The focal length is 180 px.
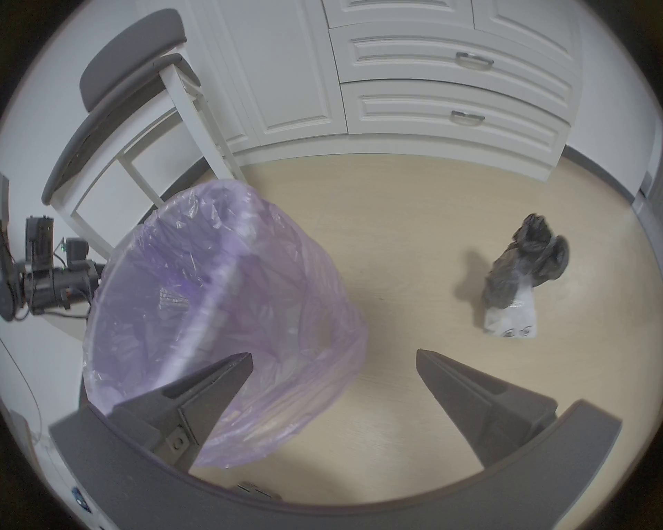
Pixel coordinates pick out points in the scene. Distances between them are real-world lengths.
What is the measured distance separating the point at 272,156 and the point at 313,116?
28.7cm

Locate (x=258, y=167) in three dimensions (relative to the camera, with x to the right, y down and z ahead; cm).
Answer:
(-34.3, -46.0, 74.5)

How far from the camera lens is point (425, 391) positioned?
208mm

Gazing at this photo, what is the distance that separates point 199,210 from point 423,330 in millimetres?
341

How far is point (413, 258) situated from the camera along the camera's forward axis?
0.334 m

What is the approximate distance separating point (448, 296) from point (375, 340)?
0.150 metres

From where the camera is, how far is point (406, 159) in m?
0.547

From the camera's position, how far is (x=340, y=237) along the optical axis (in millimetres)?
400

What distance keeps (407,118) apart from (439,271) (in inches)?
19.91

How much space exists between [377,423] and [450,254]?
32.6 cm

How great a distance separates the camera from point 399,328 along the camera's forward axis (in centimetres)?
27.1

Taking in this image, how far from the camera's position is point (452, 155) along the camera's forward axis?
19.68 inches

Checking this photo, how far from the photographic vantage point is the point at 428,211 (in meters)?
0.394

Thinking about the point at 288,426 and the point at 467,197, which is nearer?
the point at 288,426

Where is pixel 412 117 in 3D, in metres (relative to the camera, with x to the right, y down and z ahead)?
(0.261, -0.473, 0.438)

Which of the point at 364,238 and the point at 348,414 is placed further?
the point at 364,238

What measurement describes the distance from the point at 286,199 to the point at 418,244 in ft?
1.337

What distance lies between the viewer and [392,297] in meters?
0.303

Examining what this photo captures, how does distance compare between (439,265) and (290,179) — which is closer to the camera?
(439,265)

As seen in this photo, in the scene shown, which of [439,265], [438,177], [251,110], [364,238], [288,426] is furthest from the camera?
[251,110]

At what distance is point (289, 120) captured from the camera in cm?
55.4

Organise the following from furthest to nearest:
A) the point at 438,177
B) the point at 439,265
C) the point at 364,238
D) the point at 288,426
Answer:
1. the point at 438,177
2. the point at 364,238
3. the point at 439,265
4. the point at 288,426

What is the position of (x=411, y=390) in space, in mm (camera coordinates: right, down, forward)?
(118, 183, 215)
